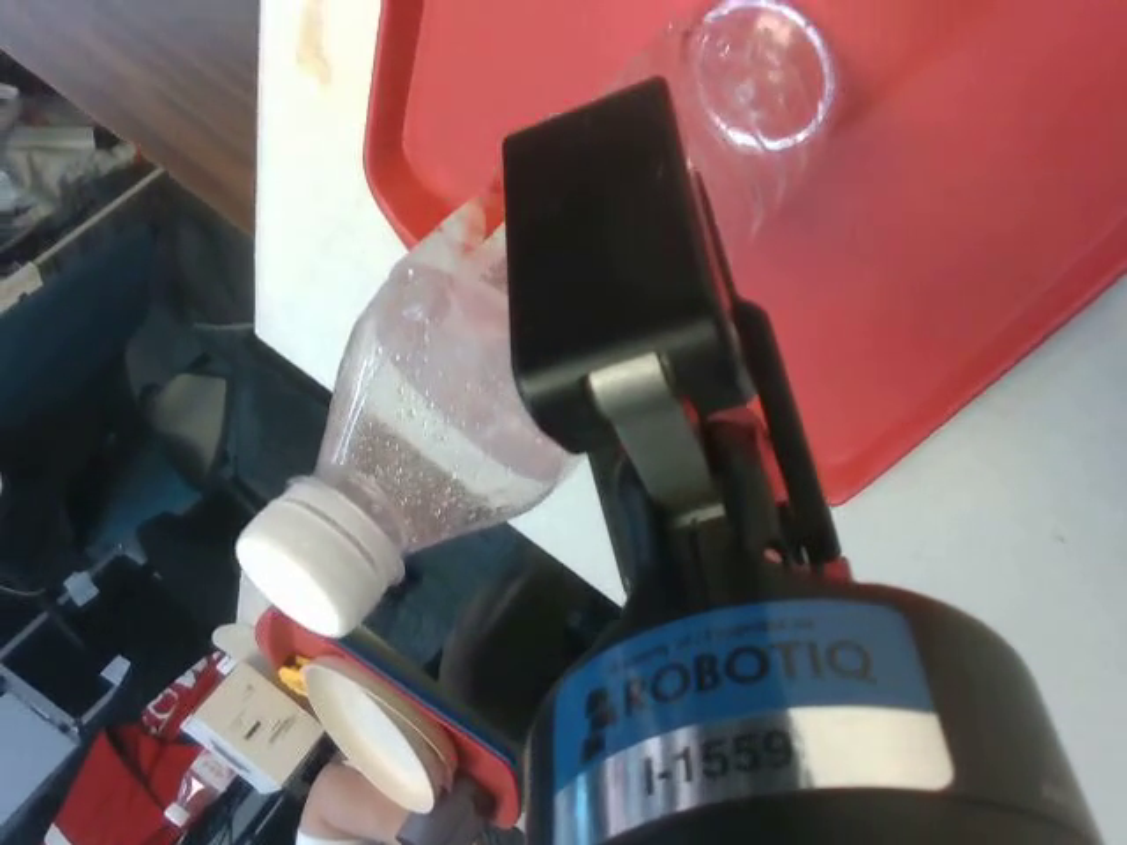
Prompt: How wide do my fingers need to spread to hold the white cap @ <314, 553> in centimeters?
Response: 3.1 centimeters

Prompt: Compare the bottle @ <432, 456> with the red tray @ <957, 224>: which one is closer to the camera?
Response: The bottle is in front.

Prompt: Can you tell how far the white cap @ <314, 553> is from the camera in centimeters?
Response: Depth: 22.6 centimeters.

